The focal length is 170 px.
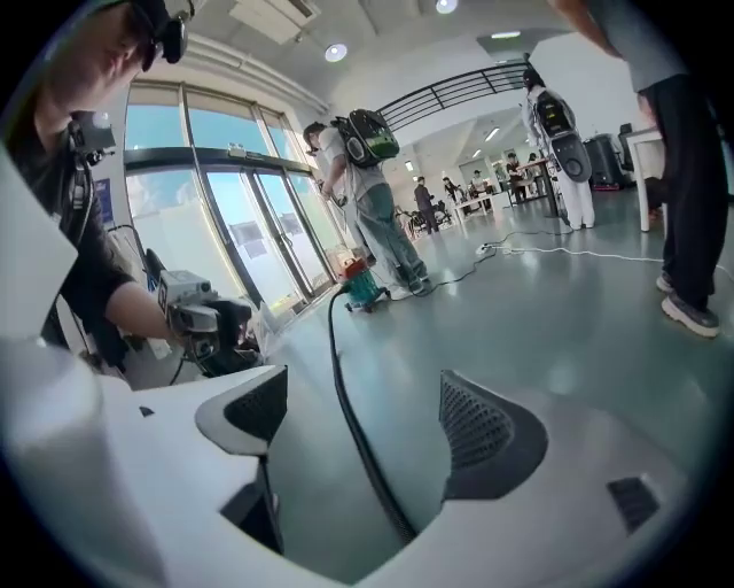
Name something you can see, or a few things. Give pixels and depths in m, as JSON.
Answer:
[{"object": "vacuum cleaner", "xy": [360, 283], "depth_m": 1.518}, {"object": "hose", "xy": [341, 395], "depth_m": 0.739}]

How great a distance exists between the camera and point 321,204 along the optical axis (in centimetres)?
364.7

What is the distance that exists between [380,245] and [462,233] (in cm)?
227.4

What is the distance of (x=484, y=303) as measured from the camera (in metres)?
0.89

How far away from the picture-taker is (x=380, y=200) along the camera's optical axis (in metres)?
1.21

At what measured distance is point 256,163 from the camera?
2.19 meters

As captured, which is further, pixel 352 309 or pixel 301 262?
pixel 301 262

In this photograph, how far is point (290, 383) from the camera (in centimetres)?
99.7

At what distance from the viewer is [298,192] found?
3065 millimetres

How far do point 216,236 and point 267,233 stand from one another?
2.535 ft

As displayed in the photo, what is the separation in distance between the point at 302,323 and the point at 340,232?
2594 millimetres

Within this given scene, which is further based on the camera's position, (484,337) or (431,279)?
(431,279)

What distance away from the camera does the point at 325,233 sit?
3.54 metres

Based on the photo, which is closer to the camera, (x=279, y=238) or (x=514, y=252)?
(x=514, y=252)

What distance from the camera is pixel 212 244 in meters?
1.61

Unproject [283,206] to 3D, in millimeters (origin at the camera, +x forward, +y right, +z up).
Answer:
(2694, -1417, 1462)

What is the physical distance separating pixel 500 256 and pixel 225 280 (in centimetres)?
286.3

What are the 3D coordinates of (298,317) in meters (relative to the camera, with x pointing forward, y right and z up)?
(2.369, -0.947, -0.393)
